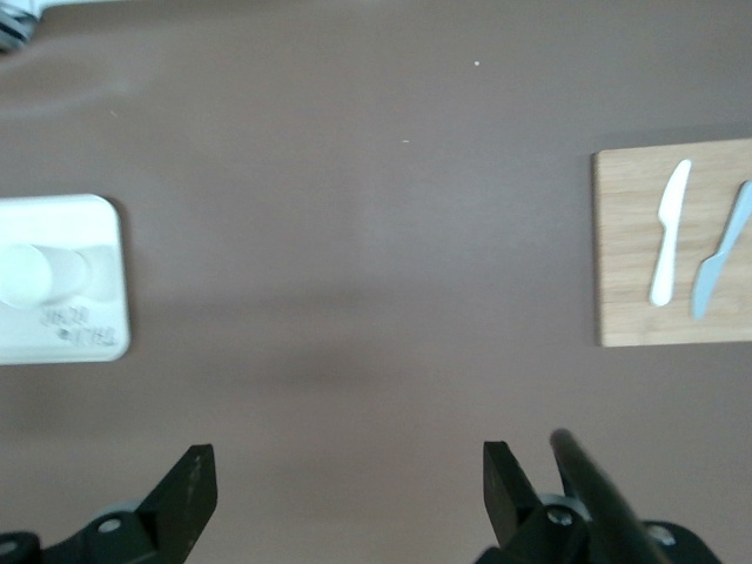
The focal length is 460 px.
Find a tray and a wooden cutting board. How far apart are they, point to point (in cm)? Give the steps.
Tray: at (82, 335), depth ~ 61.6 cm
Wooden cutting board: at (622, 247), depth ~ 54.9 cm
Difference across the image ~ 70.9 cm
Depth difference = 61.6 - 54.9 = 6.7 cm
Distance = sqrt(difference across the image**2 + depth difference**2) = sqrt(70.9**2 + 6.7**2) = 71.2 cm
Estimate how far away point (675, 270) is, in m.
0.55
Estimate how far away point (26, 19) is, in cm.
57.5
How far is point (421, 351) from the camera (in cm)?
58.8
